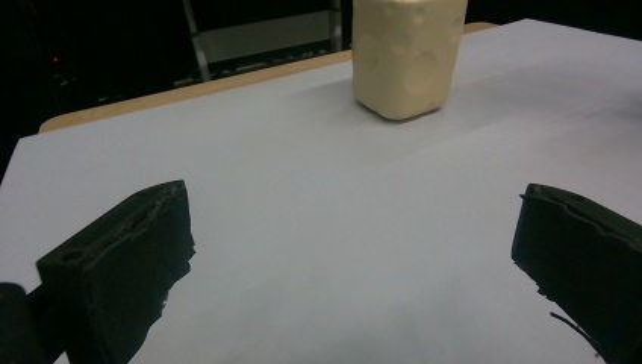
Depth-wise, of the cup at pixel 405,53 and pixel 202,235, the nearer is pixel 202,235.
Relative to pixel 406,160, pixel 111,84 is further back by 1314 millimeters.
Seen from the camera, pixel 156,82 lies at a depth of 1551 millimeters.
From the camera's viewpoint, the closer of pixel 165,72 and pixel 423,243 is pixel 423,243.
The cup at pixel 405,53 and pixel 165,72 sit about 1513 millimeters from each other.
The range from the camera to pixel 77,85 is 1511 millimeters.
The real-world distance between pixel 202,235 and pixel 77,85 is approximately 1725 millimeters.
